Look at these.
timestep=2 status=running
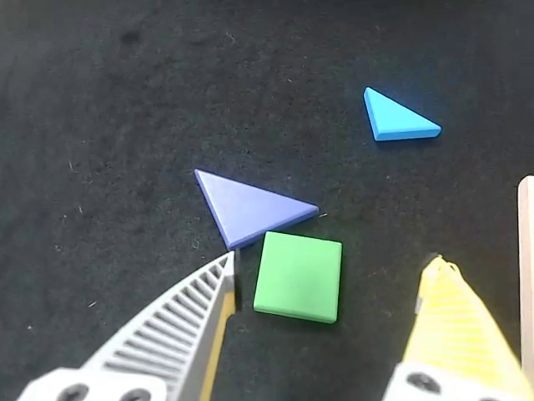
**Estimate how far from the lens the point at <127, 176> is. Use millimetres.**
200 millimetres

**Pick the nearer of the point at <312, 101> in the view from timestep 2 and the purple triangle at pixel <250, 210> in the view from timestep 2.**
The purple triangle at pixel <250, 210> in the view from timestep 2

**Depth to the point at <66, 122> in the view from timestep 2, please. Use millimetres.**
218 millimetres

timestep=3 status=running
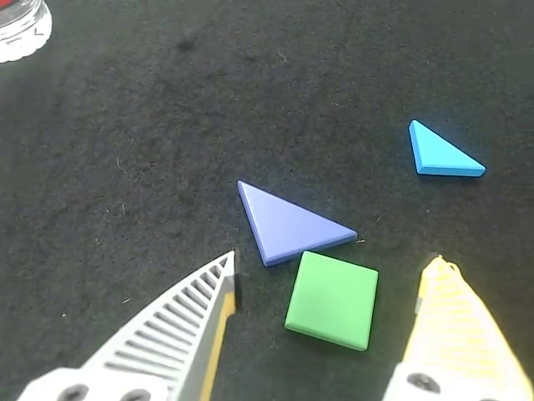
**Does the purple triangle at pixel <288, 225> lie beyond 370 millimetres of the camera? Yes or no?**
No

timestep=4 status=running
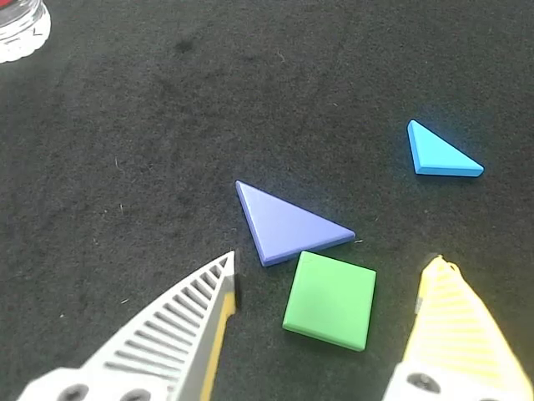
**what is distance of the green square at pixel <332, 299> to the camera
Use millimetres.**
163 millimetres

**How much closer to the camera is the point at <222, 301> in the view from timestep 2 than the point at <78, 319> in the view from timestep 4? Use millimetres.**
57 millimetres

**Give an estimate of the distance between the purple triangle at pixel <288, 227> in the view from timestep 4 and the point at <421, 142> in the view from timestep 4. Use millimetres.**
91 millimetres

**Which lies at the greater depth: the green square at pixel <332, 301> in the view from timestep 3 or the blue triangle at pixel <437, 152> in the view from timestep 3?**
The blue triangle

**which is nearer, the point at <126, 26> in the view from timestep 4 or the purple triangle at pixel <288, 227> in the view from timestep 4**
The purple triangle at pixel <288, 227> in the view from timestep 4

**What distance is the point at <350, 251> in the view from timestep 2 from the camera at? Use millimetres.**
178 millimetres

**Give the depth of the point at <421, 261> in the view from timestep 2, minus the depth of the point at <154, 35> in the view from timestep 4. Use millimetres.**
-89 millimetres

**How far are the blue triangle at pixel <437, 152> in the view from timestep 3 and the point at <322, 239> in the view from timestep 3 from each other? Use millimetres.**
84 millimetres

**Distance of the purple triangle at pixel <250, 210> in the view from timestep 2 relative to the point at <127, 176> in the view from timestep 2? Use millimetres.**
70 millimetres

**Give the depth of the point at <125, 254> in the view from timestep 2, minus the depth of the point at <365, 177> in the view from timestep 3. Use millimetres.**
-28 millimetres

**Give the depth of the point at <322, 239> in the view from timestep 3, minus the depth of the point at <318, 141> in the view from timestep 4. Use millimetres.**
-41 millimetres

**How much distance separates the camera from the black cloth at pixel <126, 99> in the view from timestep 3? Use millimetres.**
234 millimetres

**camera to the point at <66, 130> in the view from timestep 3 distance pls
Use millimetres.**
221 millimetres

